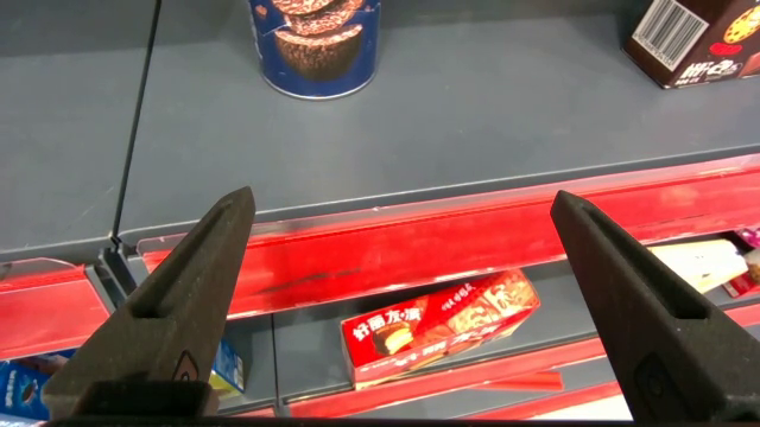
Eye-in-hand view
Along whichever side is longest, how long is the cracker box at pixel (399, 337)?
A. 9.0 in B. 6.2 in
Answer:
A
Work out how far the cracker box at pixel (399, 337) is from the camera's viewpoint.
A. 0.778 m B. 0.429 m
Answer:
B
